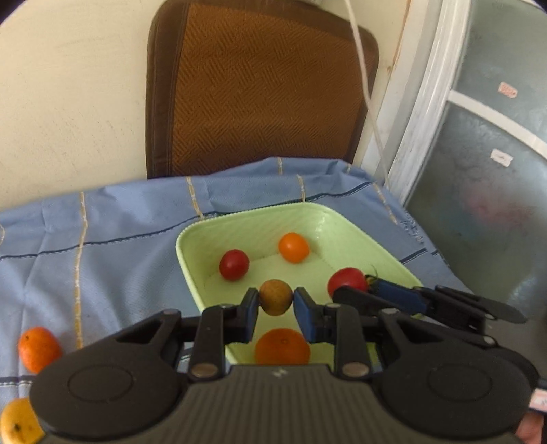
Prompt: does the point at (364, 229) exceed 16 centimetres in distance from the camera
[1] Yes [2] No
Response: [1] Yes

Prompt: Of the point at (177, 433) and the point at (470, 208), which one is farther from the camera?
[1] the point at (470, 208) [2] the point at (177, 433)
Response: [1] the point at (470, 208)

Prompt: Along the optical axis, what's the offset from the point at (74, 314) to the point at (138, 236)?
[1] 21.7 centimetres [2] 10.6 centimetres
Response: [2] 10.6 centimetres

